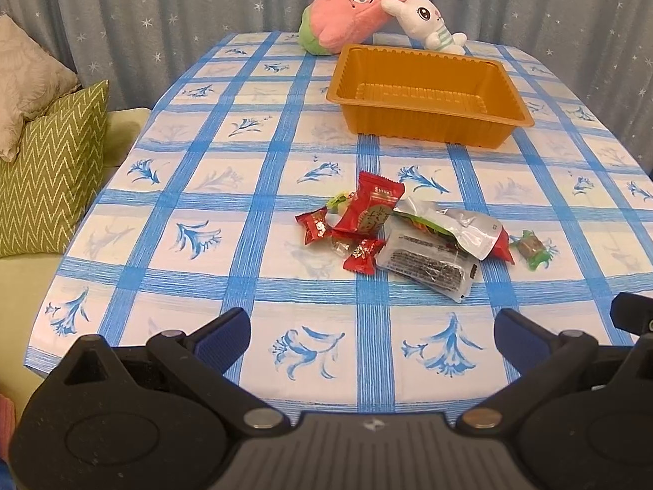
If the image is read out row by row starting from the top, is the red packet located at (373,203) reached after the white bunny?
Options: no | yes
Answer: yes
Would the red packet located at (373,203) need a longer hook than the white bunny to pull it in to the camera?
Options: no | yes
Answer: no
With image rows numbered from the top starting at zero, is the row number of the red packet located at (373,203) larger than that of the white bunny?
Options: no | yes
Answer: yes
